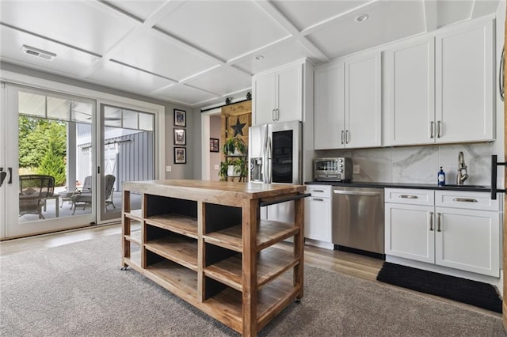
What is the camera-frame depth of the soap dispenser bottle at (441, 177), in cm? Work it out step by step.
Opposite edges: (441, 166), (441, 186)
Real size across the line of sight: about 22.3 cm
Apparent size = 186 - 166 = 20 px
Focal length: about 240 px
Distance from the camera = focal length * real size / apparent size = 240 * 22.3 / 20 = 267.6 cm
